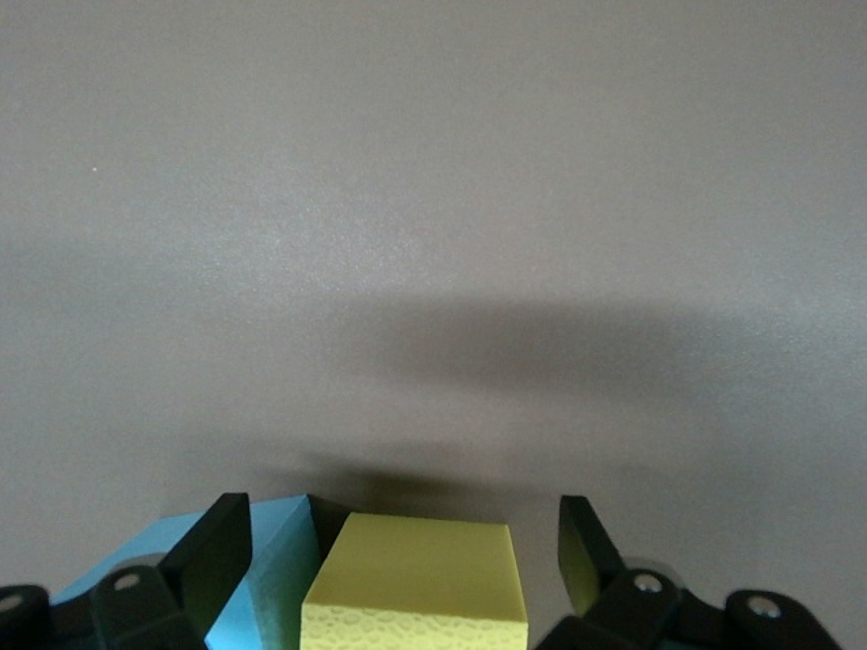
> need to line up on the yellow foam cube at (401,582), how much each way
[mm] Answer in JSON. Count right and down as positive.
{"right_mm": 0, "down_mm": 10}
